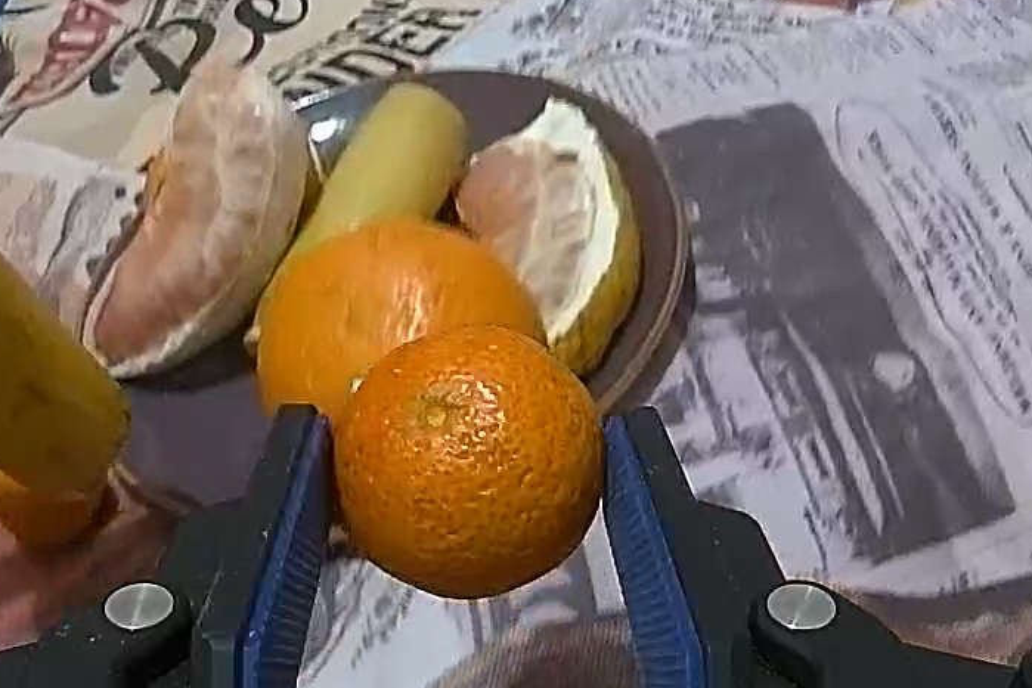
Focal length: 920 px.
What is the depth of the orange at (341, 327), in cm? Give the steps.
True span ≈ 6.0 cm
Opposite edges: (256, 366), (498, 257)
Span in pixels = sqrt((498 - 256)^2 + (366 - 257)^2) = 265 px
Depth = focal length * true span / span in pixels = 920 * 6.0 / 265 = 20.8 cm
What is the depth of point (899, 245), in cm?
25.5
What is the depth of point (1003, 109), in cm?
28.5
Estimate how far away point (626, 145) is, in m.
0.289
